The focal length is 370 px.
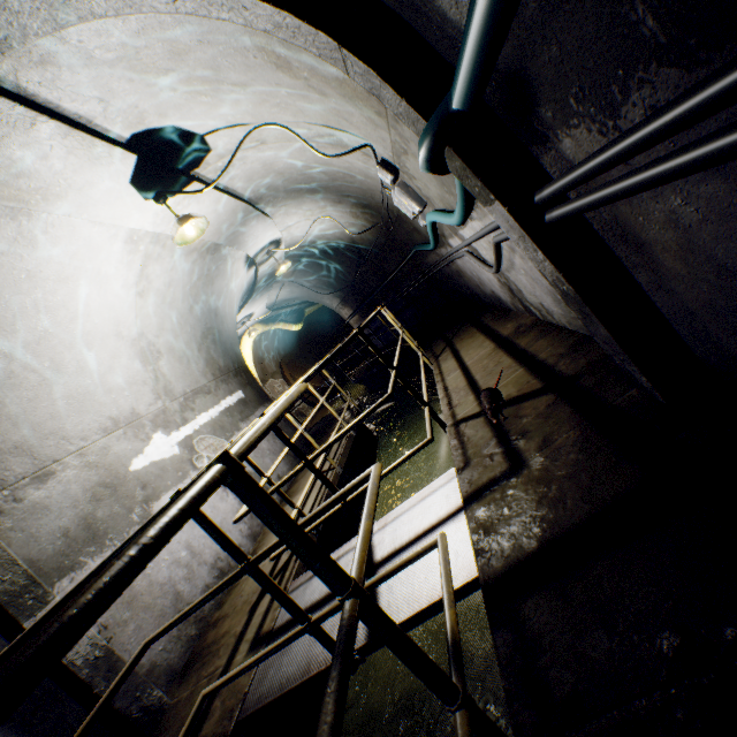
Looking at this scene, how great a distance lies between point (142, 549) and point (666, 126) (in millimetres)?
1306

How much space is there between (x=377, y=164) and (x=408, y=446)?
182 inches

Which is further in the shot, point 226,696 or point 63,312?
point 63,312

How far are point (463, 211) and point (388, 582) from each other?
248cm

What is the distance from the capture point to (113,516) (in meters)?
3.79

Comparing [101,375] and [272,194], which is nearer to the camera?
[101,375]

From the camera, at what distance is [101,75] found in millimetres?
2570

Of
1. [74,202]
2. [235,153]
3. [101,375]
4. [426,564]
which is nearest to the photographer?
[426,564]

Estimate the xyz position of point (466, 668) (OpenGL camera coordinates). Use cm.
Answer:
(68, -207, -254)

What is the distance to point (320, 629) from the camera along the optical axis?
196cm

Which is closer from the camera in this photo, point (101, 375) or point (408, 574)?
point (408, 574)

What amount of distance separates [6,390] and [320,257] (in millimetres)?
7717

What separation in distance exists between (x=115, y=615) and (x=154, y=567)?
54 centimetres

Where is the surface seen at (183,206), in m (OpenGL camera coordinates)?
(-2.26, 1.97, -4.50)

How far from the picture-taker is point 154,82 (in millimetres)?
2789

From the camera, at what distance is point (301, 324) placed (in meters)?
16.7

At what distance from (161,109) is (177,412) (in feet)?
12.3

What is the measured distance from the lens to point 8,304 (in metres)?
3.33

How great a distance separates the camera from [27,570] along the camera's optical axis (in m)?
2.83

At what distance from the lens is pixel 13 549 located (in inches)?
118

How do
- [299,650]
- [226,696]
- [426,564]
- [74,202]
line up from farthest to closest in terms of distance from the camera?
[74,202]
[226,696]
[299,650]
[426,564]

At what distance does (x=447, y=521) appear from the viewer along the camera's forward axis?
7.56ft

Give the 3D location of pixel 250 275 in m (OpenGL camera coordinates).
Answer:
(-2.76, 2.16, -8.60)
